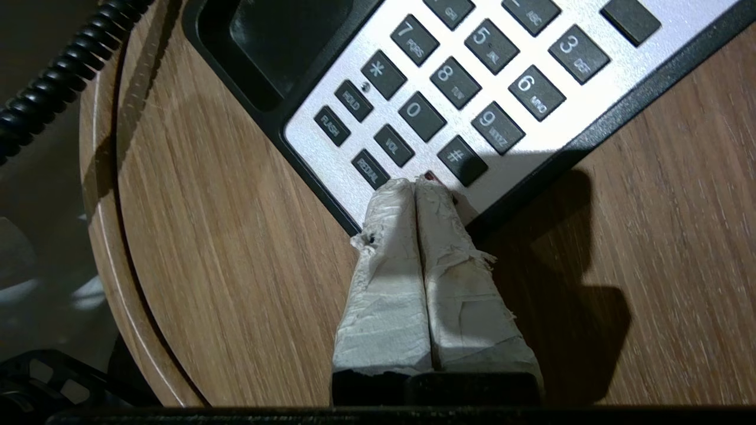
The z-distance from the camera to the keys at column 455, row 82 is 0.12m.
